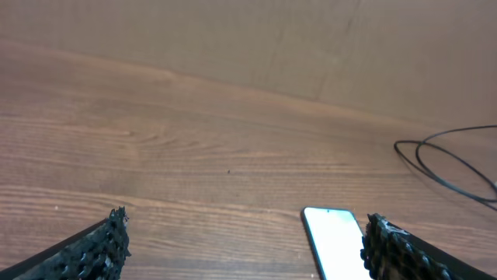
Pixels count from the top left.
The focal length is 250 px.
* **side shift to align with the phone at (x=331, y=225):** right: 10.6 cm
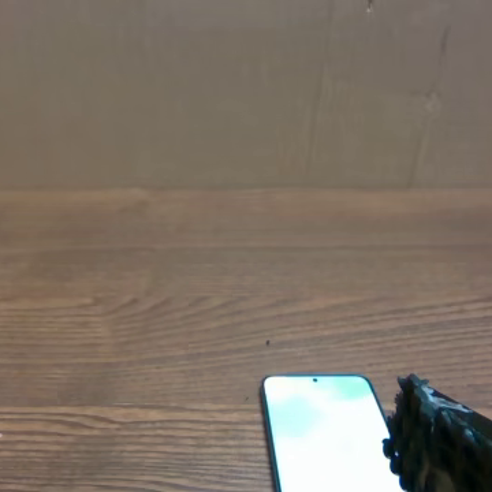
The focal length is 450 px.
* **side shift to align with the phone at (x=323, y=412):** right: 8.7 cm
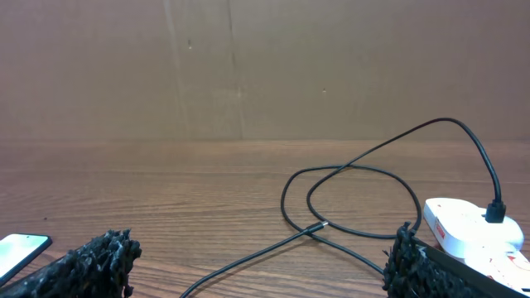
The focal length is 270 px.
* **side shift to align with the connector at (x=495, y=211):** right: 22.9 cm
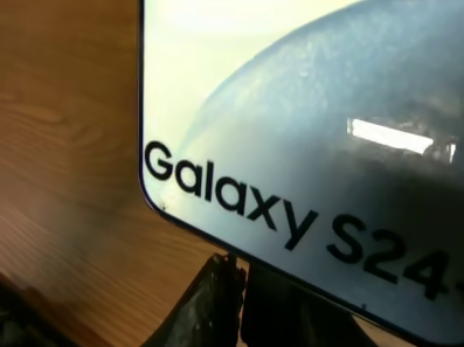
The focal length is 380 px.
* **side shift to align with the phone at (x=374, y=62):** right: 1.6 cm
